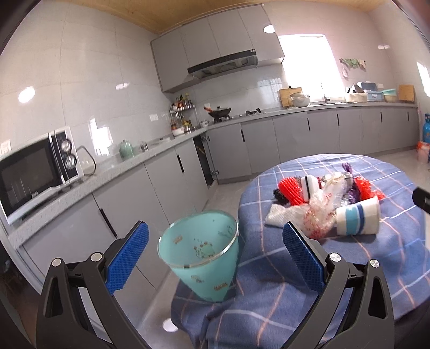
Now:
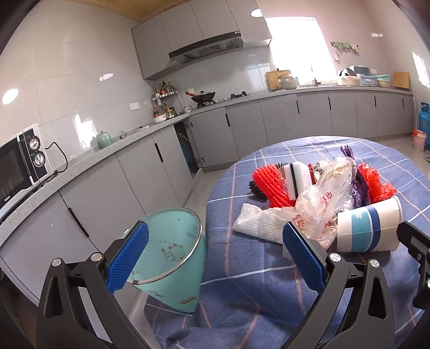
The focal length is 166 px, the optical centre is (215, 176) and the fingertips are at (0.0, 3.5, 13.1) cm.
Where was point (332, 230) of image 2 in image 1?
[332, 217]
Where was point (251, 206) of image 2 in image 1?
[278, 206]
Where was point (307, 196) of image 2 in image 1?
[316, 195]
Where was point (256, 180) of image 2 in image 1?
[281, 188]
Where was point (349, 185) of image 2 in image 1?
[343, 190]
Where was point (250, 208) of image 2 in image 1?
[277, 207]
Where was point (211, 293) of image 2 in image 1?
[247, 272]
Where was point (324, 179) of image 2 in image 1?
[327, 185]
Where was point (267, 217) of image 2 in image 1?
[289, 212]
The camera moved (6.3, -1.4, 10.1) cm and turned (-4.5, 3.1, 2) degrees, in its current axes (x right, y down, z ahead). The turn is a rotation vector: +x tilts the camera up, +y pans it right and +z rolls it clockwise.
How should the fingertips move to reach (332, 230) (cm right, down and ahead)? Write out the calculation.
In image 1: (332, 217)
Lens distortion: noticeable, but triangulation still works here
Without the rotation = (332, 217) rotated by (4.5, -3.1, -2) degrees = (319, 198)
Shift in y = 198 − 230 = -32 px
Pixels from centre = 198 − 176 = 22 px
Depth = (focal length × move down − pixels from centre × move ahead) / shift = (166 × (-1.4) − 22 × 10.1) / (-32) = (-232.4 − 222.2) / (-32) = -454.6 / (-32) = 14.2 cm
Right of the camera ≈ 12.8 cm
Down from the camera ≈ 5.9 cm
Offset = (right, down, depth) − fingertips = (12.8, 5.9, 14.2) − (0.0, 3.5, 13.1) = (12.8, 2.4, 1.1) cm
Between the fingers? no
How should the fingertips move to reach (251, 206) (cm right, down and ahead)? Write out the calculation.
In image 1: (278, 206)
Lens distortion: too large to triangulate
Estimated depth ≈ 25.1 cm
Right of the camera ≈ 5.7 cm
Down from the camera ≈ 4.7 cm
Offset = (right, down, depth) − fingertips = (5.7, 4.7, 25.1) − (0.0, 3.5, 13.1) = (5.7, 1.2, 12.0) cm
Between the fingers? no
